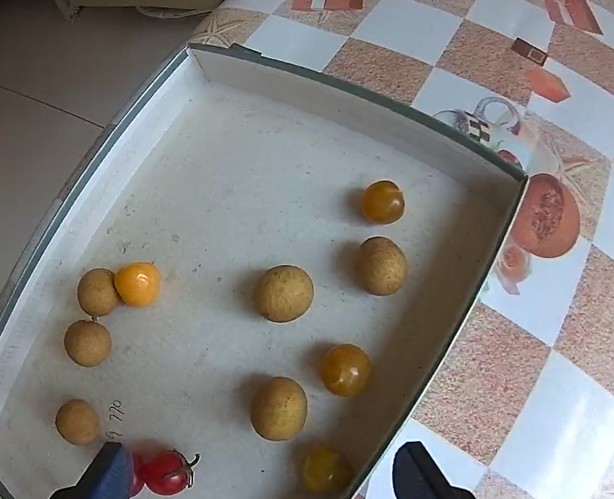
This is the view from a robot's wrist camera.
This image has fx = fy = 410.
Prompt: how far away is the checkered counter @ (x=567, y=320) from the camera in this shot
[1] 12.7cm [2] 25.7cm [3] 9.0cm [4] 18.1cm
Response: 4

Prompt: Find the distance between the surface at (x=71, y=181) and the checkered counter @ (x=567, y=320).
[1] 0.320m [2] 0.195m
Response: 1

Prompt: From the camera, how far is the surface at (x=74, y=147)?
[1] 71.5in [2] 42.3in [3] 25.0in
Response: 2

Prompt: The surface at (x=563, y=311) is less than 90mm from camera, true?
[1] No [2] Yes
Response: 1

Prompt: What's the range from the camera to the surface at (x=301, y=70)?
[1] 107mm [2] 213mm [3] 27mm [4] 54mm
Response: 2

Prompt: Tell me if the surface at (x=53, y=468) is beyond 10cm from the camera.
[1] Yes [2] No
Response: 1

